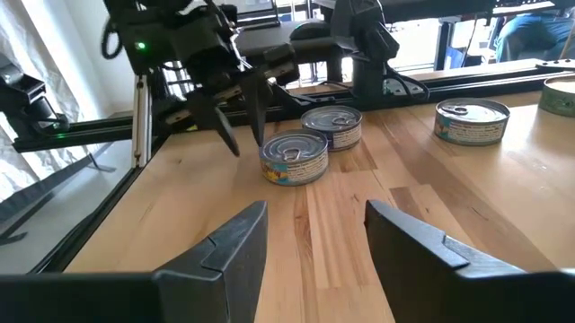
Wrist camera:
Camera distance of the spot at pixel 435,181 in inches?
12.4in.
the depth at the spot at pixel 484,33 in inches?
100.8in.
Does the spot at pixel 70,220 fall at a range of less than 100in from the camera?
Yep.
